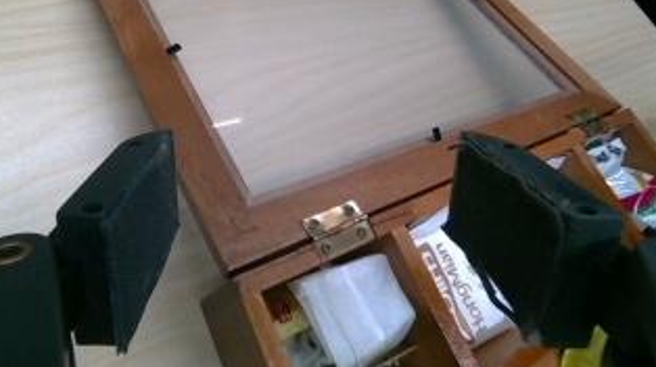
- Measure the width of the metal latch at (337,228) from the image. [m]
- 0.015 metres
- I'd like the distance from the camera to the box at (324,46). [m]
- 0.270 metres
